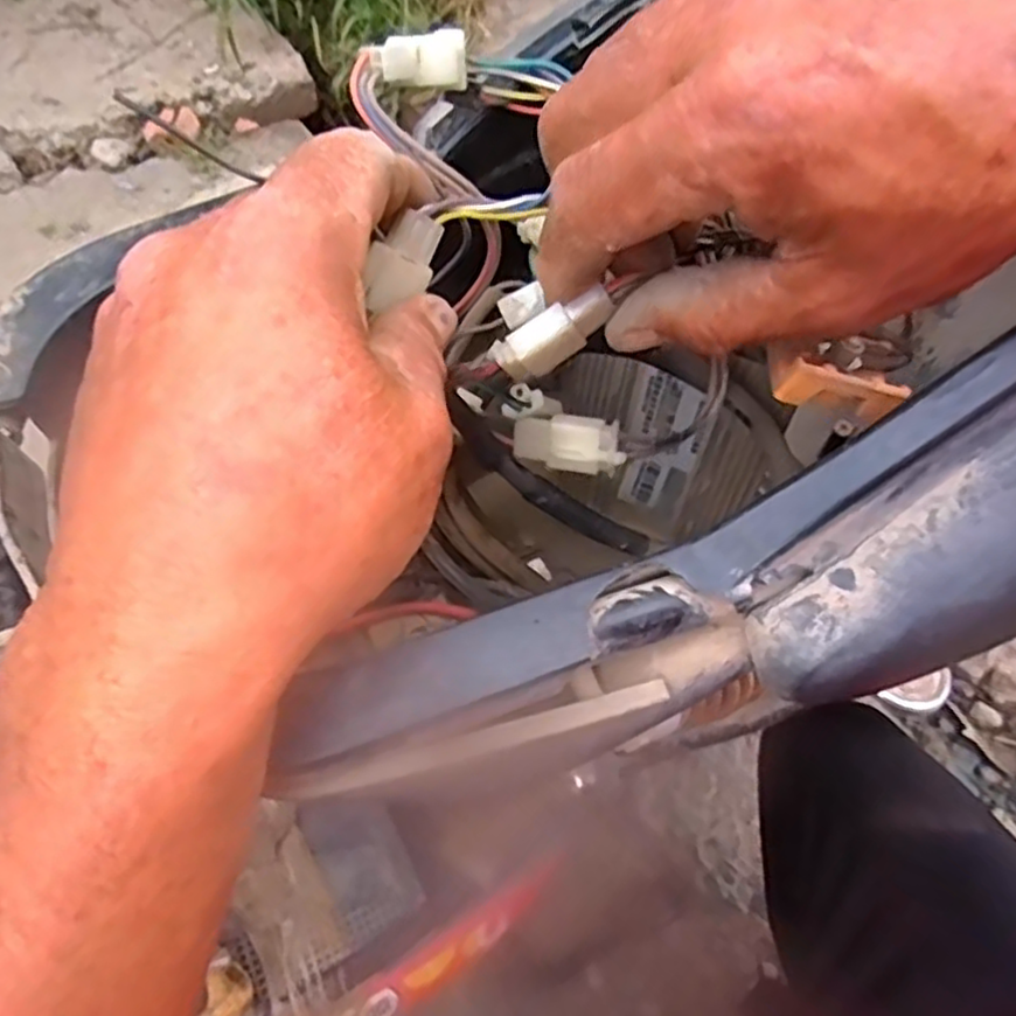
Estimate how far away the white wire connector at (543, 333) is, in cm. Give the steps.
Edge pixels: (500, 370), (612, 296)
Physical size: about 3.7 cm
Size in pixels = sqrt((612 - 500)^2 + (370 - 296)^2) = 134 px
Focal length: about 790 px
Depth = focal length * physical size / size in pixels = 790 * 3.7 / 134 = 21.8 cm
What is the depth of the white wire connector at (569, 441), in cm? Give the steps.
Edge pixels: (513, 440), (627, 455)
Physical size: about 3.8 cm
Size in pixels = sqrt((627 - 513)^2 + (455 - 440)^2) = 115 px
Depth = focal length * physical size / size in pixels = 790 * 3.8 / 115 = 26.1 cm
